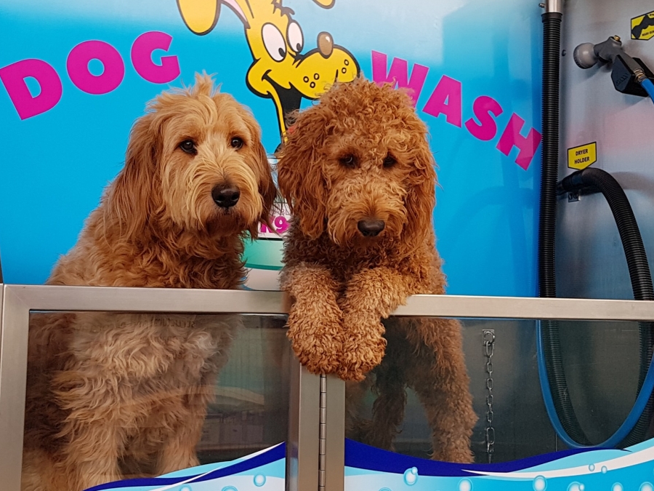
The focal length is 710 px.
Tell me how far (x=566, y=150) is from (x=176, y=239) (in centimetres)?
147

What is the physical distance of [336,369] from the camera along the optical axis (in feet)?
4.30

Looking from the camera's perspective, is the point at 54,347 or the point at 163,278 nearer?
the point at 54,347

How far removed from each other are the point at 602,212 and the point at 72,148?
158 cm

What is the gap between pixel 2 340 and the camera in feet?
3.65

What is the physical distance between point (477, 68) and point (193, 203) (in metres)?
1.36

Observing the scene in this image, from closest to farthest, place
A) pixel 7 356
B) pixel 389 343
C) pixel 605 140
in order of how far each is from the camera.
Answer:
pixel 7 356 < pixel 389 343 < pixel 605 140

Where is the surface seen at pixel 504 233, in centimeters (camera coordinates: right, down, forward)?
(61, -4, 241)

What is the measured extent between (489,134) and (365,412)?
135 cm

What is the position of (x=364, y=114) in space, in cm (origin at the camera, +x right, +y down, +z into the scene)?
(8, -27, 144)

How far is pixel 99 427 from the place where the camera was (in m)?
1.29

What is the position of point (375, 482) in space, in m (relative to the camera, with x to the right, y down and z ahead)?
(0.09, 0.45, 1.35)

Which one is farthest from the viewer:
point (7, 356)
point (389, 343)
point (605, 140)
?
point (605, 140)

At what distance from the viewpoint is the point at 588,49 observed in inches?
88.6

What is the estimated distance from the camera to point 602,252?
2165 millimetres

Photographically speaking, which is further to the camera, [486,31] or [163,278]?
[486,31]

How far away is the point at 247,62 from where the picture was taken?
214 cm

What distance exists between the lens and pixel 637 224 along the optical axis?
6.65ft

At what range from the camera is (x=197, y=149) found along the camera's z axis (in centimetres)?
148

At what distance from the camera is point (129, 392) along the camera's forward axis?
1310mm

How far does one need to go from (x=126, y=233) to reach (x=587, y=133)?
153cm

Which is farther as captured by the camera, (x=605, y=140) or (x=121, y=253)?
(x=605, y=140)

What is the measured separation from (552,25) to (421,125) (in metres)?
1.15
